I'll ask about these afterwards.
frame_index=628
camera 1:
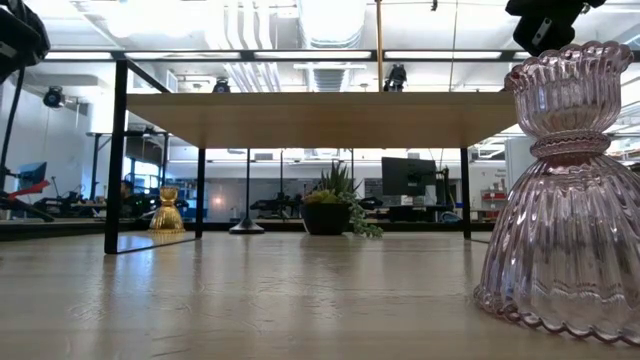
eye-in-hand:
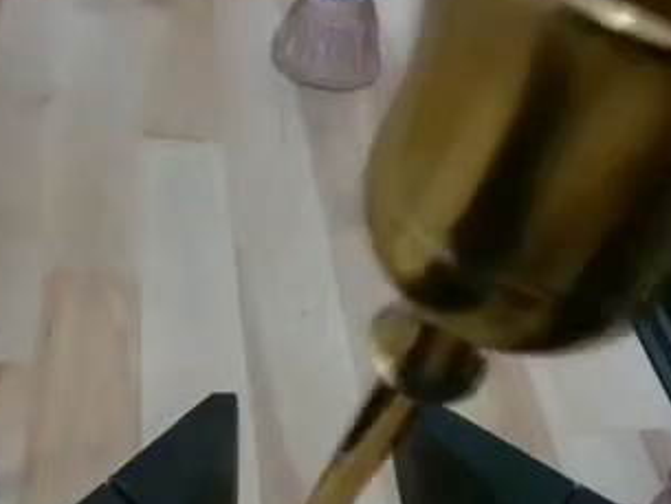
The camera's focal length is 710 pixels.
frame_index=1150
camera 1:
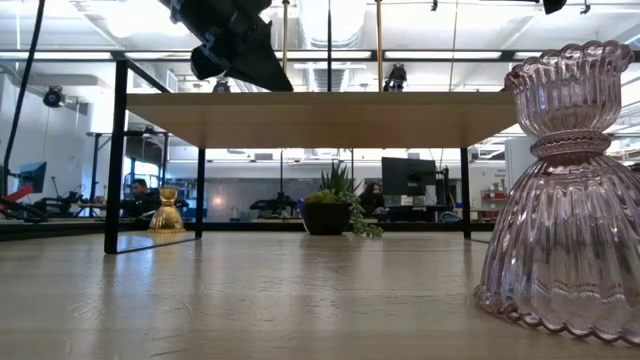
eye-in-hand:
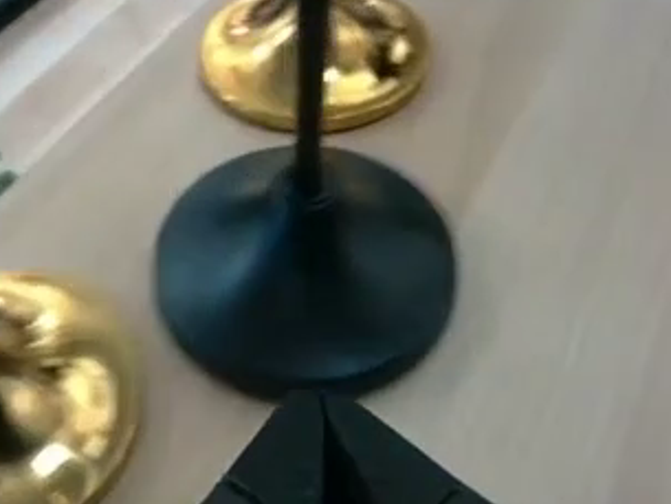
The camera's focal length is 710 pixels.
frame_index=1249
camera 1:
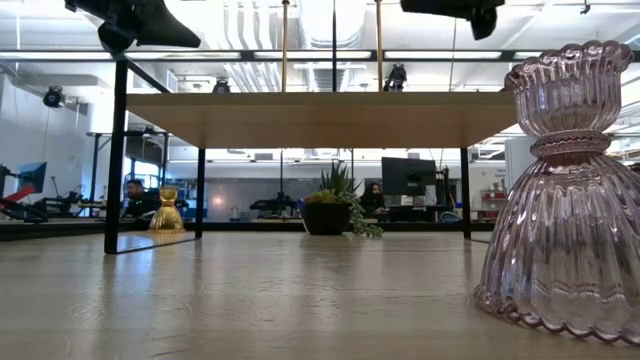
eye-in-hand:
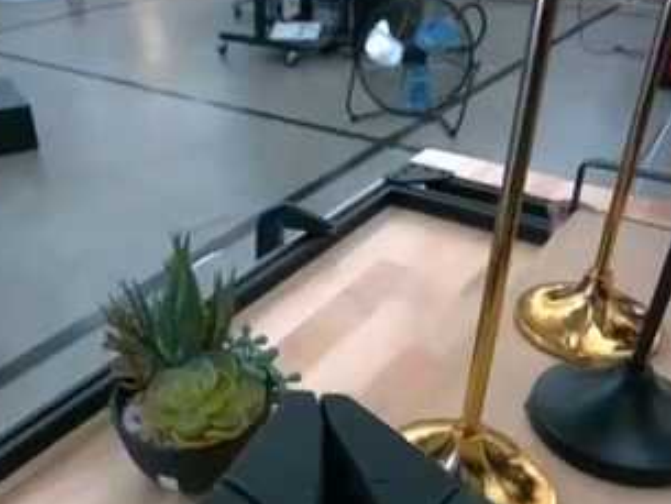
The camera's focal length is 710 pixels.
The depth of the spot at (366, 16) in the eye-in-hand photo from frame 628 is 43.1 centimetres.
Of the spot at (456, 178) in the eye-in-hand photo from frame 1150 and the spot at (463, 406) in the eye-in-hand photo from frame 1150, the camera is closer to the spot at (463, 406) in the eye-in-hand photo from frame 1150.
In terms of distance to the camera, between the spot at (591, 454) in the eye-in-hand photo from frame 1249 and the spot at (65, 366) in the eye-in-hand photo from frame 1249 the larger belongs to the spot at (65, 366) in the eye-in-hand photo from frame 1249.
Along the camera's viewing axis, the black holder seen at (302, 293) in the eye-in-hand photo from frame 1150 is 14.8 centimetres out.
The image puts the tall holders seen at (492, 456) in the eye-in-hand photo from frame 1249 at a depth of 25.7 centimetres.
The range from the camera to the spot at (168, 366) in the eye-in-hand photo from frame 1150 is 14.9 centimetres.
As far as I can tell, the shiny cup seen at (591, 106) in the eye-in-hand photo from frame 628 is 5.2 centimetres from the camera.
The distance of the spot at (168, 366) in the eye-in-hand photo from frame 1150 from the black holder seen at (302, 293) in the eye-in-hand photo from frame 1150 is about 3.3 centimetres.
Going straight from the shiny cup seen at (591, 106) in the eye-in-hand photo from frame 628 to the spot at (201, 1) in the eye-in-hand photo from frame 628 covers 46.4 centimetres.
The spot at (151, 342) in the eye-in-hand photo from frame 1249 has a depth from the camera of 42.7 centimetres.
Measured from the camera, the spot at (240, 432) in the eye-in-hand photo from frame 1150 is 14.1 centimetres away.
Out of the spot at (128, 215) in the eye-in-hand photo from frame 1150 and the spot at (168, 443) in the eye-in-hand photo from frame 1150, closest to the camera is the spot at (168, 443) in the eye-in-hand photo from frame 1150.
